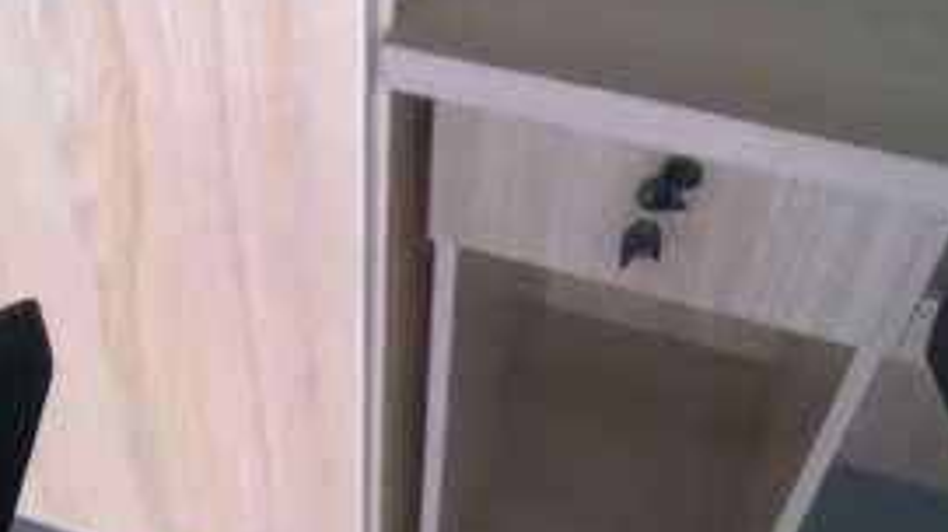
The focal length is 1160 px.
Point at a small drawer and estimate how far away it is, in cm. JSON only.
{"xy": [802, 257], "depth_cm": 60.8}
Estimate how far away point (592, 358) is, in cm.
111.4
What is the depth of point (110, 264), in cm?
76.6
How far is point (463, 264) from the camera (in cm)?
72.1
